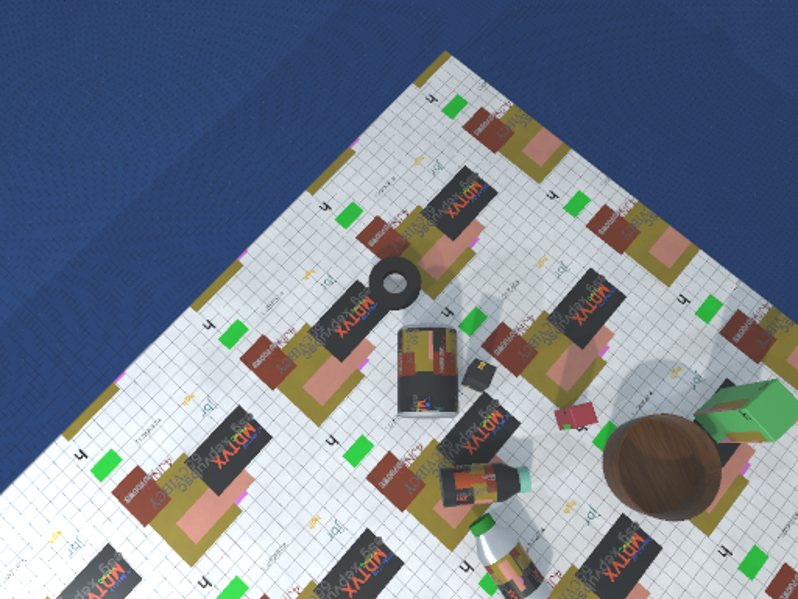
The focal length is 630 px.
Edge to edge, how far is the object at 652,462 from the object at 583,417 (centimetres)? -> 3.7
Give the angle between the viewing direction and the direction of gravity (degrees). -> 13
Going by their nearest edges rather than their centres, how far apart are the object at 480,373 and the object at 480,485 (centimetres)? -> 8.6
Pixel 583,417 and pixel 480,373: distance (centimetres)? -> 12.7
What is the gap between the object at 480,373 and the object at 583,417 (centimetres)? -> 9.4
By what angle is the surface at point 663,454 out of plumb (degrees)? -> 90
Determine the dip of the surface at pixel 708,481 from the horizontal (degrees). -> 89
